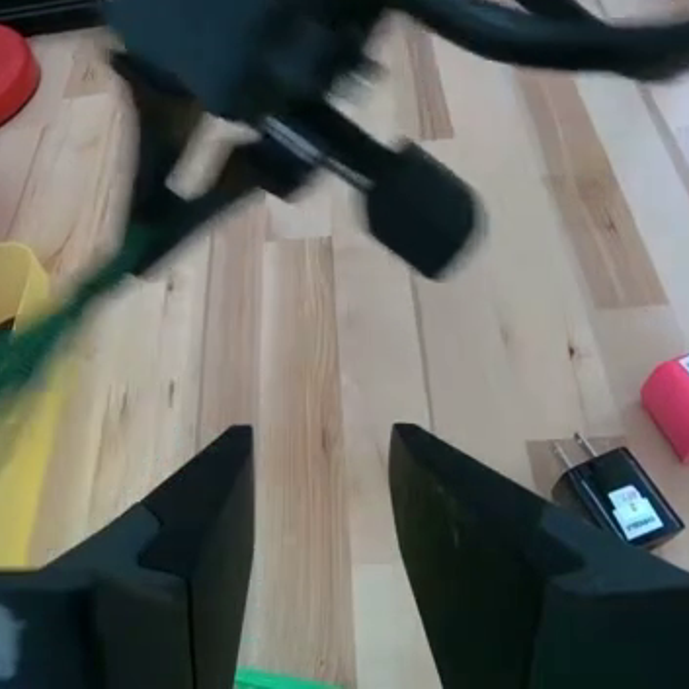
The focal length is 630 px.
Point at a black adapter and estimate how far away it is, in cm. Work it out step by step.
Location: (606, 486)
Edges: (557, 456), (683, 527)
Size in pixels = √((683 - 557)² + (527 - 456)²) = 145 px
Actual size ≈ 6.2 cm
Distance = focal length · actual size / size in pixels = 630 · 6.2 / 145 = 26.9 cm
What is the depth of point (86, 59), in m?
0.567
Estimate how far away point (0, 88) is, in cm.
51.7
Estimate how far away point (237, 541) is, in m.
0.083
